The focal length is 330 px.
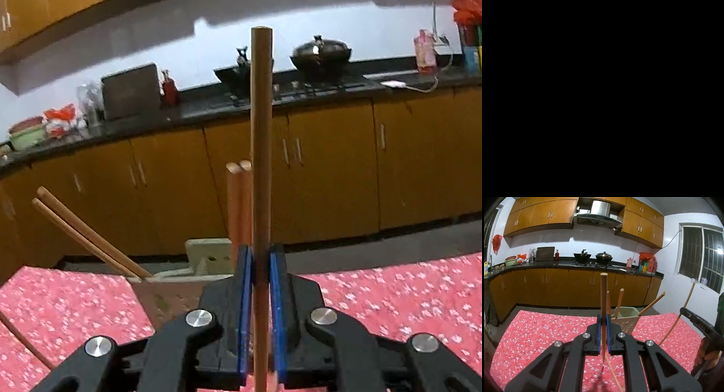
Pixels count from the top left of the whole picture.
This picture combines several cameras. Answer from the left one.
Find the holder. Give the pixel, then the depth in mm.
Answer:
(209,252), 337 mm

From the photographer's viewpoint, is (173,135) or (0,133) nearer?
(173,135)

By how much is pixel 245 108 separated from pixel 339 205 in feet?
2.044

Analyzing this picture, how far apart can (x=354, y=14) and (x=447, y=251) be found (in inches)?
54.29

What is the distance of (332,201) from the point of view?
1466mm

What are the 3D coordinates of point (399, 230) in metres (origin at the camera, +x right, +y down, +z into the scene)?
(0.819, 0.193, 1.552)

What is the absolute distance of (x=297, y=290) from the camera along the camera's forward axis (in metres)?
0.094

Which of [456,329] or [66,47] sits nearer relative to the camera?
[456,329]

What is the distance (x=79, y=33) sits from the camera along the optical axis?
6.097 ft

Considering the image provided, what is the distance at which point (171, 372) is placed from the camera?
6.3cm

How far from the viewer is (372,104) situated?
4.123 ft

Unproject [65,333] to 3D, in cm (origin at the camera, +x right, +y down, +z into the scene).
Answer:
(-27.3, 21.6, 42.1)

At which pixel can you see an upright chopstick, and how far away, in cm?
(261, 145), 9.8 cm

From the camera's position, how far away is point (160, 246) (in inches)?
67.51

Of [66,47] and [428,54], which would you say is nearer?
[428,54]

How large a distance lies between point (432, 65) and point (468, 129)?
1.768ft

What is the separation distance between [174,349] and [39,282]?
64.6cm

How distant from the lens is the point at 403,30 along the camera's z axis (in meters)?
1.560

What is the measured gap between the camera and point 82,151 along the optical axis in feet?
5.078
